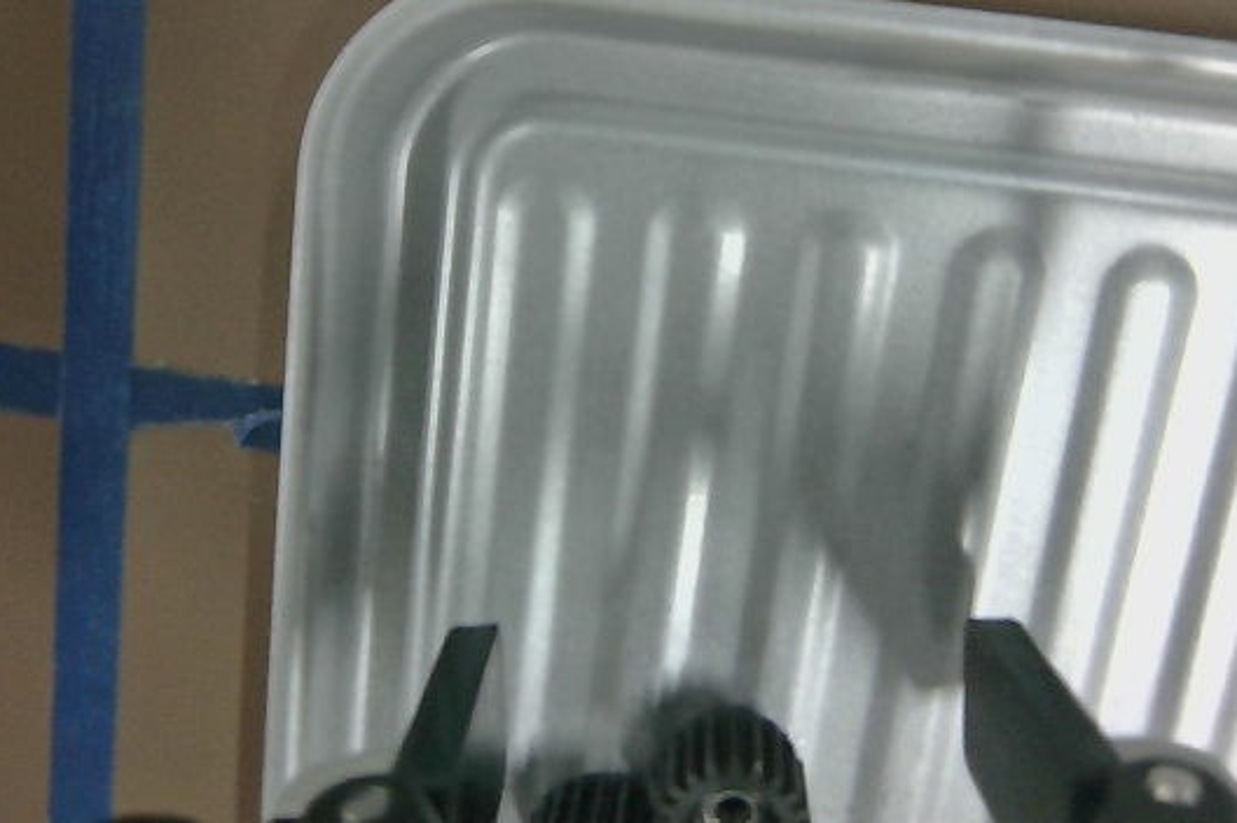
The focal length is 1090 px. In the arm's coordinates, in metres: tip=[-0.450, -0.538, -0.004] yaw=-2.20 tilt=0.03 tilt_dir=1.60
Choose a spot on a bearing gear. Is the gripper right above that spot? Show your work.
Bearing gear: at (716, 791)
Going straight down, the gripper lands at: (730, 672)
Offset right in the image ≈ -0.003 m
Offset up in the image ≈ -0.011 m
Image right, in the arm's axes = (cos(yaw), sin(yaw)) = (cos(-2.20), sin(-2.20)) = (-0.589, -0.808)
Image up, in the arm's axes = (-sin(yaw), cos(yaw)) = (0.808, -0.589)
Move = offset right × image right + offset up × image up = -0.003 × (-0.589, -0.808) + (-0.011) × (0.808, -0.589) = (-0.007, 0.009) m
New position = tip + move = (-0.450, -0.538) + (-0.007, 0.009) = (-0.457, -0.529) m
Distance to move = √((-0.007)² + 0.009²) = 0.011 m
Lined up (within 0.02 m)? 0.011 < 0.02, so yes
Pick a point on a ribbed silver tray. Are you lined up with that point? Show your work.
Ribbed silver tray: at (599, 307)
Going straight down, the gripper lands at: (730, 672)
Offset right in the image ≈ -0.017 m
Offset up in the image ≈ 0.056 m
Image right, in the arm's axes = (cos(yaw), sin(yaw)) = (cos(-2.20), sin(-2.20)) = (-0.589, -0.808)
Image up, in the arm's axes = (-sin(yaw), cos(yaw)) = (0.808, -0.589)
Move = offset right × image right + offset up × image up = -0.017 × (-0.589, -0.808) + 0.056 × (0.808, -0.589) = (0.055, -0.019) m
New position = tip + move = (-0.450, -0.538) + (0.055, -0.019) = (-0.395, -0.557) m
Distance to move = √(0.055² + (-0.019)²) = 0.058 m
Lined up (within 0.02 m)? 0.058 ≥ 0.02, so no
